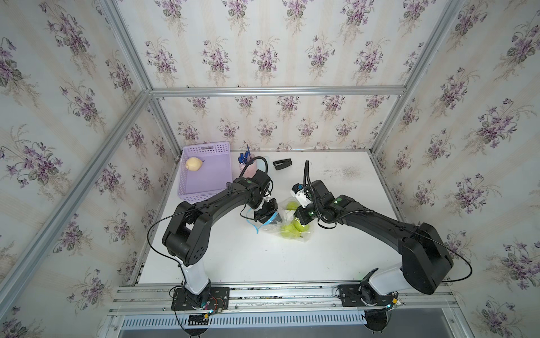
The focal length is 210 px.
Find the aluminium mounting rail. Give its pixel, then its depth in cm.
(286, 307), 73.7 cm
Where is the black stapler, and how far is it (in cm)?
(282, 163), 113.7 cm
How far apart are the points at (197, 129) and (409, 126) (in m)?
1.095
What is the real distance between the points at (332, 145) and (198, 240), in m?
1.007
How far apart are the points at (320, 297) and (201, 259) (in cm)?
50.4
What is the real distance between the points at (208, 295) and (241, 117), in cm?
81.6
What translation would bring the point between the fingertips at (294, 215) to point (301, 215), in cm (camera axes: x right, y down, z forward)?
1.2, -2.4, -10.5
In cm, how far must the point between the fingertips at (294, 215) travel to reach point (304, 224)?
11.3
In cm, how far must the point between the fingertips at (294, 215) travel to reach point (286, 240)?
11.4
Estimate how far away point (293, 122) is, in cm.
113.1
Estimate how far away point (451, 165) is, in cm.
77.5
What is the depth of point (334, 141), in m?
1.236
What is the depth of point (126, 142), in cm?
83.6
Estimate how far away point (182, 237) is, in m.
0.486
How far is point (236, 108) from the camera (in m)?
1.057
